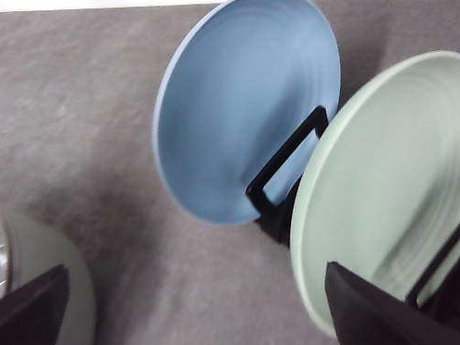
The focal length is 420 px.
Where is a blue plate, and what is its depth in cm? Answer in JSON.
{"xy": [251, 69], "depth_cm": 36.2}
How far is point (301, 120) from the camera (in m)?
0.401
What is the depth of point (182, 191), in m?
0.345
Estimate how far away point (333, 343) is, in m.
0.356
